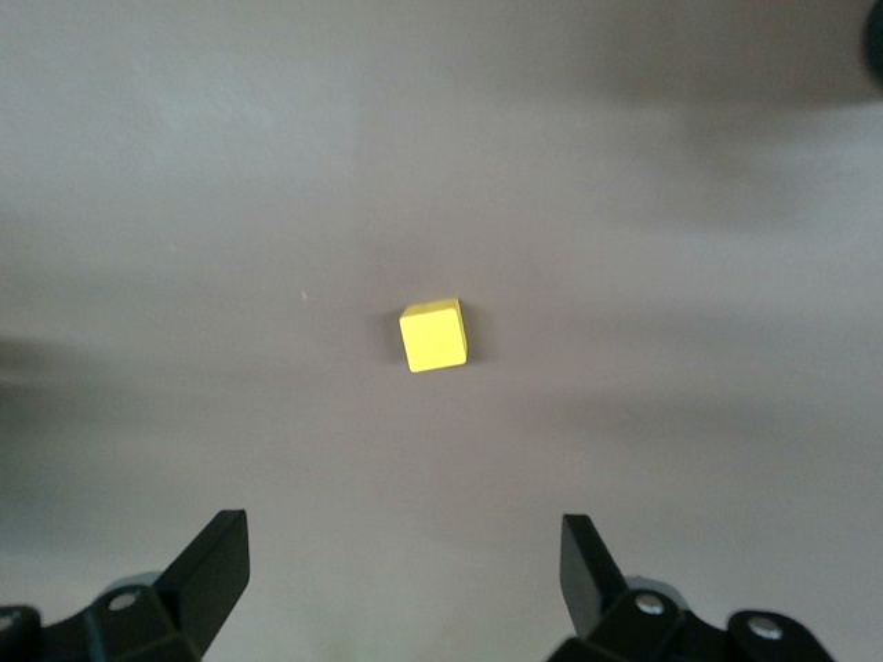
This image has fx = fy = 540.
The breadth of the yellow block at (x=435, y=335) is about 2 inches.
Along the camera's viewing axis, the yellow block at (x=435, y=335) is 18 inches out.
